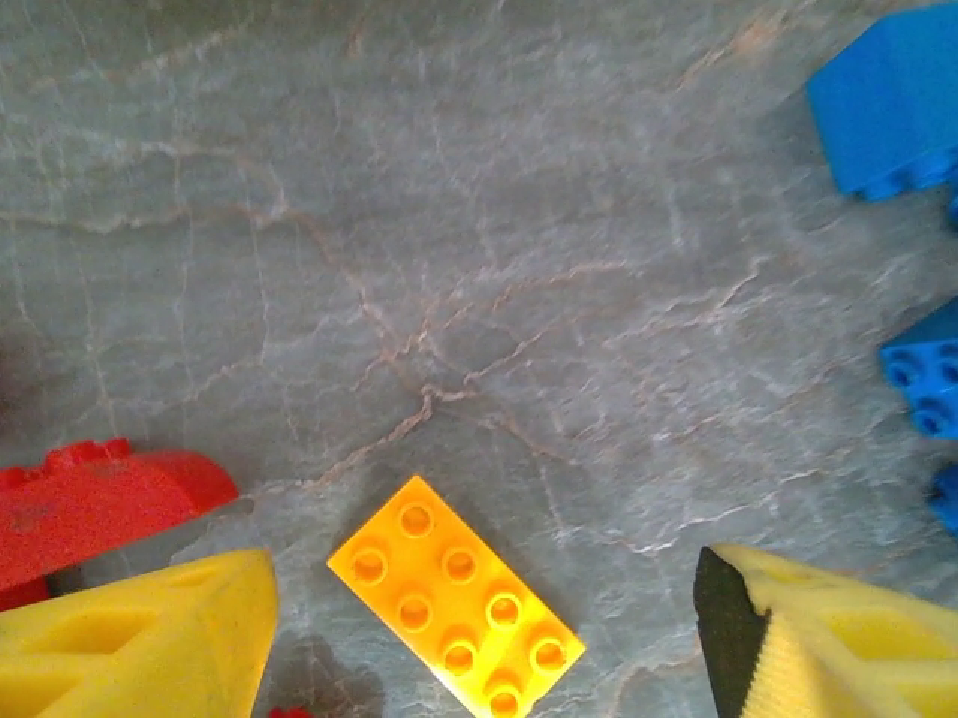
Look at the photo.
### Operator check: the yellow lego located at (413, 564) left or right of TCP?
left

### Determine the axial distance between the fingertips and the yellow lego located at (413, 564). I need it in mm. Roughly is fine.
around 42 mm

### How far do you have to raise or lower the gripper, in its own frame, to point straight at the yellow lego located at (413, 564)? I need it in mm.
down by 39 mm

